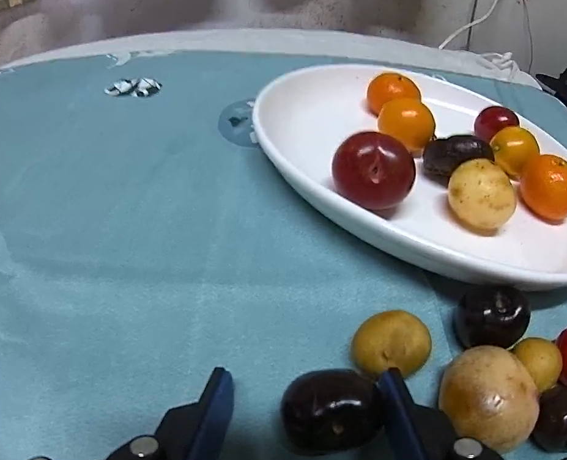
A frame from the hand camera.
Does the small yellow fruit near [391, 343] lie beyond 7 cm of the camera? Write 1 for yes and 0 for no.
1

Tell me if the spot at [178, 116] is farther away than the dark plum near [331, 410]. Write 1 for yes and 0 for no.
1

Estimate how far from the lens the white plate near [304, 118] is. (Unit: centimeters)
about 25.9 cm

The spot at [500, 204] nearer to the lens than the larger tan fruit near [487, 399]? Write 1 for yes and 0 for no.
0

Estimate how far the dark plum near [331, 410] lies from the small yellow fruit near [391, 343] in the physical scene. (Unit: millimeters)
about 33 mm

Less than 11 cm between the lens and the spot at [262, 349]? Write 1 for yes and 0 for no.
0

